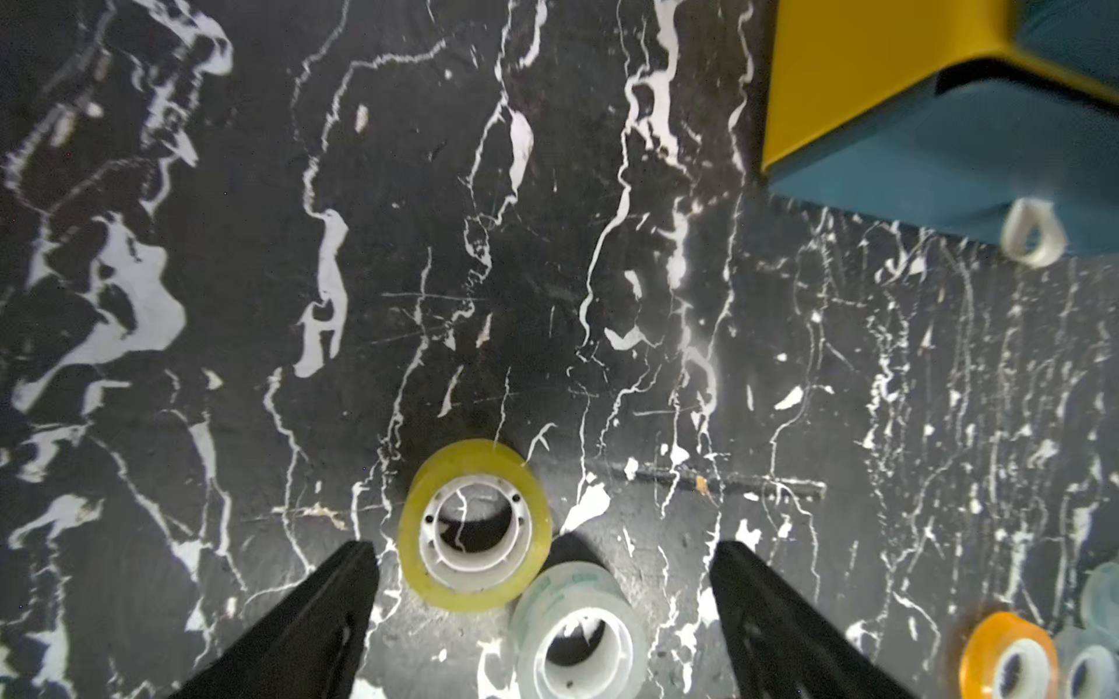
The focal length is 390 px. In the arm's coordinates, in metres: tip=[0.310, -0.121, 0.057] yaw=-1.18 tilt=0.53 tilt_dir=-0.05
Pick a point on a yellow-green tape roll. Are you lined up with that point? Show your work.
Yellow-green tape roll: pixel (472, 461)
Spot straight below the gripper: (524, 508)
Error right in the image ≈ -0.017 m
Error up in the image ≈ 0.014 m
Image right, in the arm's axes = (cos(yaw), sin(yaw)) = (cos(-1.18), sin(-1.18)) = (0.381, -0.925)
Image up, in the arm's axes = (-sin(yaw), cos(yaw)) = (0.925, 0.381)
Move = error right * image right + error up * image up = -0.017 * (0.381, -0.925) + 0.014 * (0.925, 0.381) = (0.006, 0.021) m
Goal = tip + move = (0.310, -0.121) + (0.006, 0.021) = (0.316, -0.100) m
Distance to move = sqrt(0.006^2 + 0.021^2) = 0.022 m
Lined up (within 0.02 m)? 0.022 >= 0.02, so no
